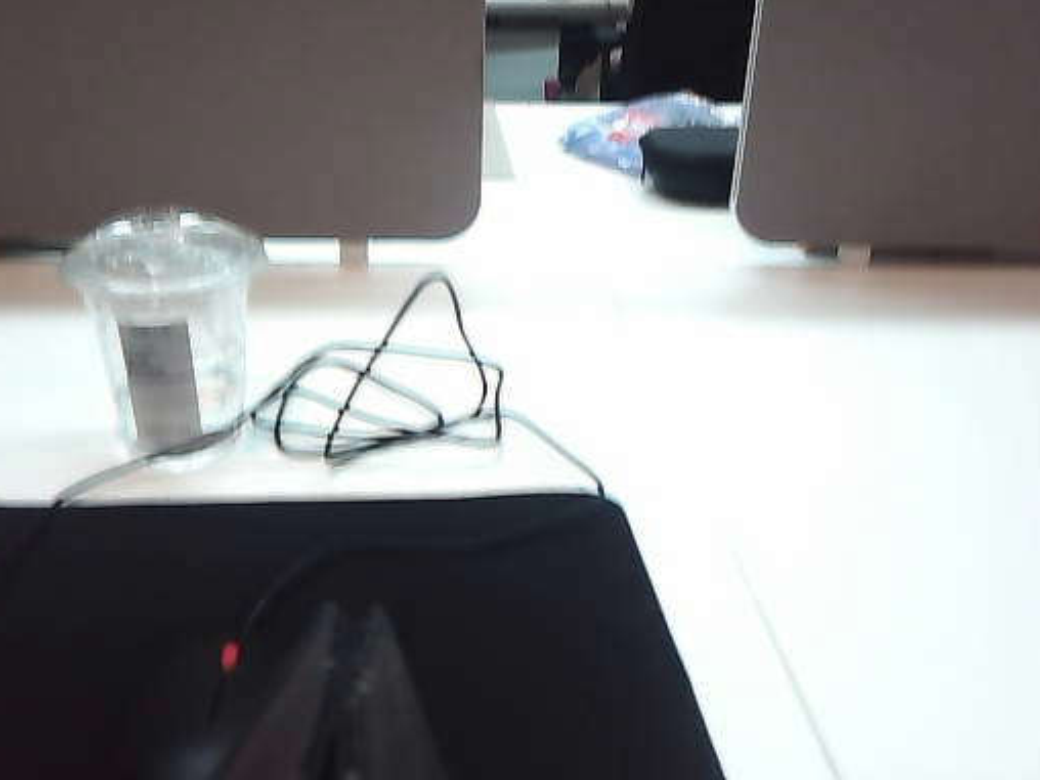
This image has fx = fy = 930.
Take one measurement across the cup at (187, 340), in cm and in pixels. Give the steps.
Physical size ≈ 11.8 cm
Opposite edges: (147, 211), (215, 430)
Size in the image = √((215 − 147)² + (430 − 211)²) = 229 px
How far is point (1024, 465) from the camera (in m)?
0.479
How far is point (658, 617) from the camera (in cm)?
35.7
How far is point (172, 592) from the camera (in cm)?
36.9
